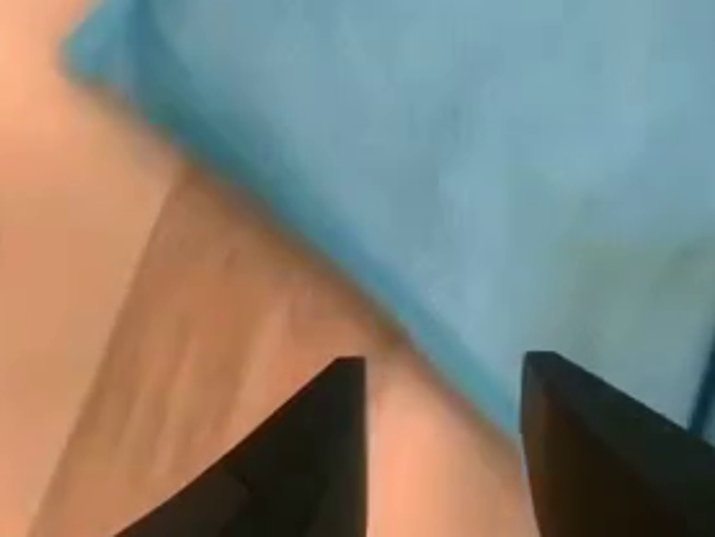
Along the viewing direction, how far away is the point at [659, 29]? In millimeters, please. approx. 155 mm
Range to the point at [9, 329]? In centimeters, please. approx. 11.1 cm
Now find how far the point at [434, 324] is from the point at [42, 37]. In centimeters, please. approx. 7.4 cm
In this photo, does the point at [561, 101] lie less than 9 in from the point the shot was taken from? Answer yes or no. yes
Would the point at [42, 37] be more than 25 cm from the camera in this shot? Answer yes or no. no
